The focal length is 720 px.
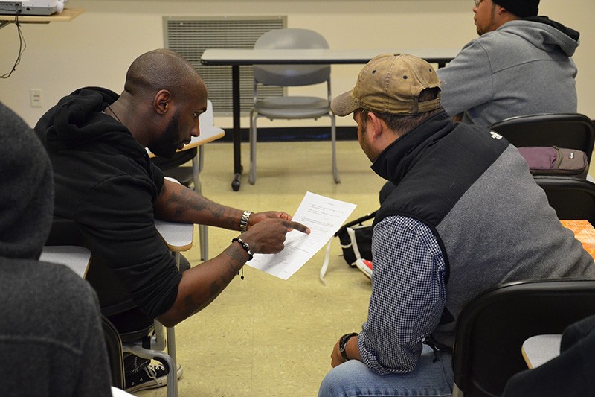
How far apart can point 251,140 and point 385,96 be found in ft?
10.3

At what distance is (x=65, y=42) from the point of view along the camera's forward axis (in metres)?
5.21

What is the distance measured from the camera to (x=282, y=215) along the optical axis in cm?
211

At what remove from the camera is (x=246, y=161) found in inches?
196

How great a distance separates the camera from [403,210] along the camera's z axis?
1.39 m

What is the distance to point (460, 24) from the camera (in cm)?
535

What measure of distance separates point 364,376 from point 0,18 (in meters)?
3.27

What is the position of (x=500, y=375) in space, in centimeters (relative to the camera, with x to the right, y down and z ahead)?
(41, 36, 145)

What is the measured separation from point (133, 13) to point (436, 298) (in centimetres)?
431

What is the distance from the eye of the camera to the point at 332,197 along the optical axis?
167 inches

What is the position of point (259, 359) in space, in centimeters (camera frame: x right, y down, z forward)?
(-14, 58, 258)

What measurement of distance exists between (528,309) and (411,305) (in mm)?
222

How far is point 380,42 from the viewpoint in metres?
5.35

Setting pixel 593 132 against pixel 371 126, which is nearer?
pixel 371 126

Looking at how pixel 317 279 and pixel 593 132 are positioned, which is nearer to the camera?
pixel 593 132

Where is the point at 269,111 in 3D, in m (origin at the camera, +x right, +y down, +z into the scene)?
(-0.17, -0.53, 4.39)

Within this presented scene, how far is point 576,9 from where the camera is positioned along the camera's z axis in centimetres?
537

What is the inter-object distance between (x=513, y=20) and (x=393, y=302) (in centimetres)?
191

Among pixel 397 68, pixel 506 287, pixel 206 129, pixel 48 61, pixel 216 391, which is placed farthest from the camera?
pixel 48 61

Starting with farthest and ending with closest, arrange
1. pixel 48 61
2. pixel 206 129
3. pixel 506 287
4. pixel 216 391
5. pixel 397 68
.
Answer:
pixel 48 61, pixel 206 129, pixel 216 391, pixel 397 68, pixel 506 287

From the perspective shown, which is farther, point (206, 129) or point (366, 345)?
point (206, 129)

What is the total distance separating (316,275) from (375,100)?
176 cm

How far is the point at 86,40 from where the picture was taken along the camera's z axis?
522cm
